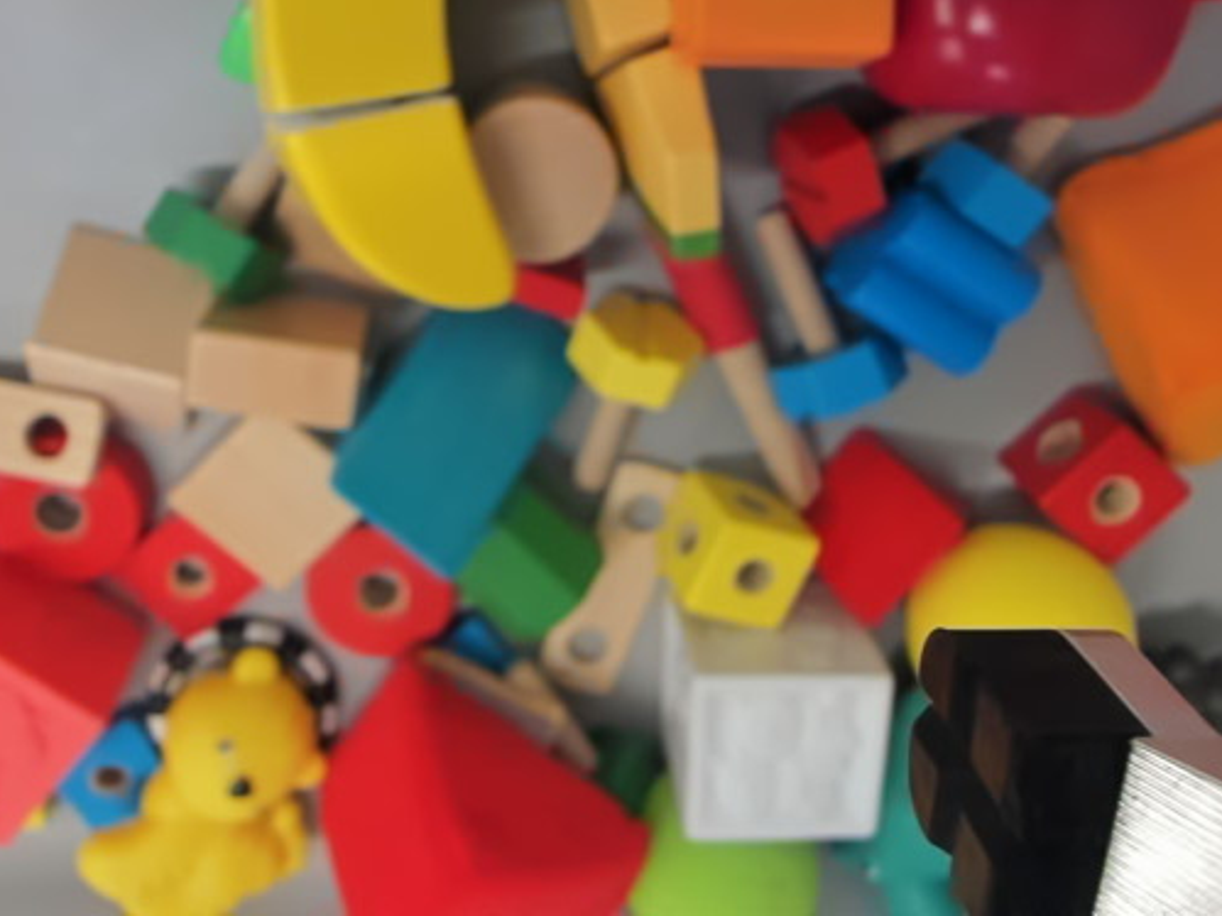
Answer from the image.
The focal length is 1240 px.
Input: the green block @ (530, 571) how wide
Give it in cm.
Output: 3.2 cm
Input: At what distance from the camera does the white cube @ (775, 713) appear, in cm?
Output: 35.2 cm
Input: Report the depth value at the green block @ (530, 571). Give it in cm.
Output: 35.5 cm
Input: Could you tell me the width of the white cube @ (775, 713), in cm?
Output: 6.7 cm
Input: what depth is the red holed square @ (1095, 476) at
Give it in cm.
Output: 35.2 cm
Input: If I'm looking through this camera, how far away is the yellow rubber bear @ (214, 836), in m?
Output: 0.391 m
